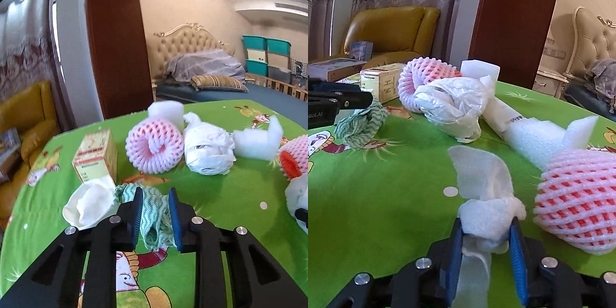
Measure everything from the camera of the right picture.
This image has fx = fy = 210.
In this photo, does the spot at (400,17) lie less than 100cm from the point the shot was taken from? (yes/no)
no

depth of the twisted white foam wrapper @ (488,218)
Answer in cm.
10.6

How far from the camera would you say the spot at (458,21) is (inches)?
52.9

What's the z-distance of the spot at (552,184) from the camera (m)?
0.121

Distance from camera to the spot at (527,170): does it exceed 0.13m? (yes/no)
yes

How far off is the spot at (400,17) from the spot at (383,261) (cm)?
172.5

